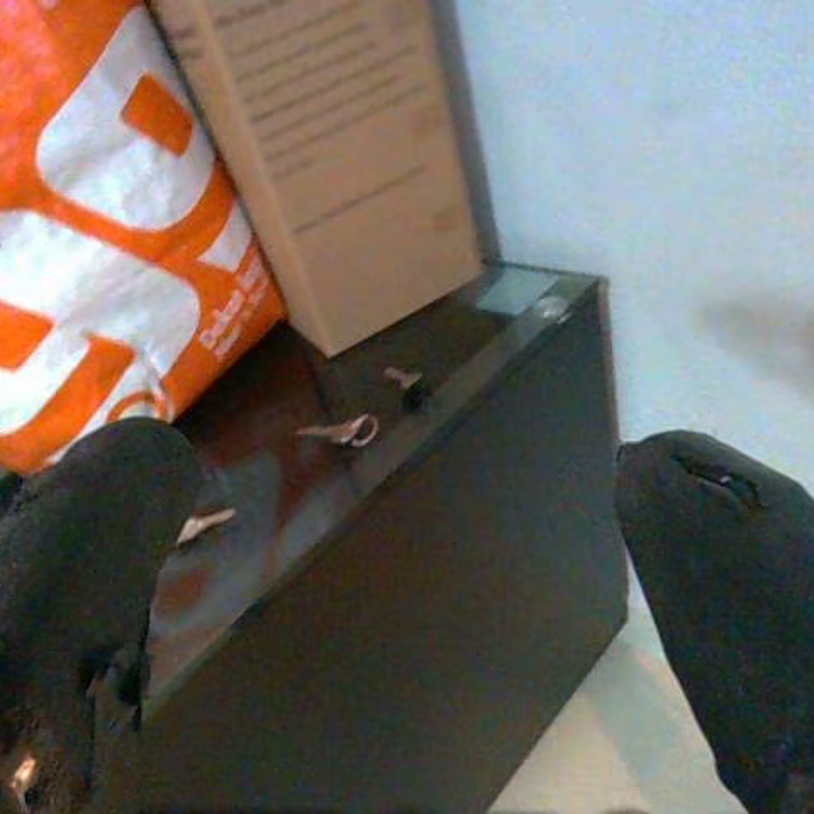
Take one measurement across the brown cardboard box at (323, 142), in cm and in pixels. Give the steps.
Real size ≈ 17.9 cm
Endpoints: (236, 180), (444, 90)
Size in pixels = sqrt((444 - 236)^2 + (180 - 90)^2) = 227 px
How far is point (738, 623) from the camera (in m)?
0.074
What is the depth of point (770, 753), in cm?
6.9
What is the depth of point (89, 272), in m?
0.502
